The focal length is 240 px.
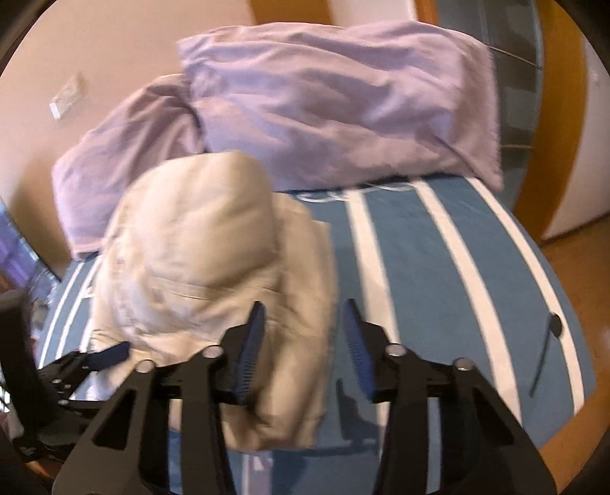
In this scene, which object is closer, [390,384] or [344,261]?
[390,384]

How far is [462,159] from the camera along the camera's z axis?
1.188 feet

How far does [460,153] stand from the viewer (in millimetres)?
353

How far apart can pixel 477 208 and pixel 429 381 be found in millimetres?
388

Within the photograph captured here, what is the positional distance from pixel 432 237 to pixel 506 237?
140mm

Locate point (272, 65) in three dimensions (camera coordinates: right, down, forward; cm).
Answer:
(-5.0, -29.2, 28.9)

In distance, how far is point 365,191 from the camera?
40.5 cm

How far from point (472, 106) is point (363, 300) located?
42.3cm

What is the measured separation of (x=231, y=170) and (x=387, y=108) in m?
0.319

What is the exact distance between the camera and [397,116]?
33.3cm

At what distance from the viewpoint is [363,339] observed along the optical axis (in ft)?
0.282

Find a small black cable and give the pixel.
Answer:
(556, 325)

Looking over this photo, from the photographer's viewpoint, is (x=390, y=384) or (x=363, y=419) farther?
(x=363, y=419)

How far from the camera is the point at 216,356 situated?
7.3cm

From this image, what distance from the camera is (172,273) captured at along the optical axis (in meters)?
0.142

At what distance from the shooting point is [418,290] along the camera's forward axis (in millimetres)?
260

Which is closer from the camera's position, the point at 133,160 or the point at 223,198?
the point at 223,198

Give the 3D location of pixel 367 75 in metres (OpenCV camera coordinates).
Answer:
(0.103, -0.285, 0.299)

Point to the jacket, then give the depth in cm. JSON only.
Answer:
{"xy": [206, 274], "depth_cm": 13.8}
